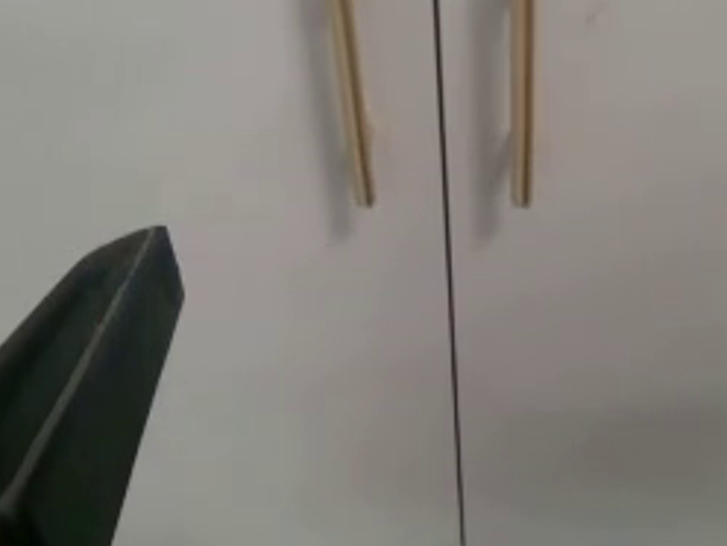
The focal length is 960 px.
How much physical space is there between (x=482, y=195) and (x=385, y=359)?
5.23 inches

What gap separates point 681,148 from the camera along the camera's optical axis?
0.429 meters

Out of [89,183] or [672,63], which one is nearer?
[672,63]

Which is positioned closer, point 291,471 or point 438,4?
point 438,4

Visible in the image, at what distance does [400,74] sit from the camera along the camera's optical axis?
419mm

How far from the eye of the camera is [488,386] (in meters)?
0.556

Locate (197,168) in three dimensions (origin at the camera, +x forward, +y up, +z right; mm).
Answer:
(467, 49, -76)

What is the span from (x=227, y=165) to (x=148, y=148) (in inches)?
1.45

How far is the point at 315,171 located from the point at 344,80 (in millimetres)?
58

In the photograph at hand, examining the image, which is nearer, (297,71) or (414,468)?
(297,71)

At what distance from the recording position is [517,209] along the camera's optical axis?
0.462 metres

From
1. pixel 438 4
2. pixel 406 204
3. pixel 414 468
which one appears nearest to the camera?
pixel 438 4

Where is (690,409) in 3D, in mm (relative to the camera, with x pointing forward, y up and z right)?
(552, -81, 194)

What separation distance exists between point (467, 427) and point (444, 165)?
20.1 cm

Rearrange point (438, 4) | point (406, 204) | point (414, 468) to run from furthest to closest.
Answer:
point (414, 468) > point (406, 204) > point (438, 4)

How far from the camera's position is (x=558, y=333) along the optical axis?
0.519 metres

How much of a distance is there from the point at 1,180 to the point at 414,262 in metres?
0.205

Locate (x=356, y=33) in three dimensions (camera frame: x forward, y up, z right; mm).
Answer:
(402, 98, -2)

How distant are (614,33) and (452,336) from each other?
0.649ft

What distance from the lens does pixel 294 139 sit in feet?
1.478

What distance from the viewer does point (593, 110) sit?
420 millimetres

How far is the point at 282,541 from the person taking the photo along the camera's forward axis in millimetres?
713

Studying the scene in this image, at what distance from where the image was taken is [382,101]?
1.409 ft
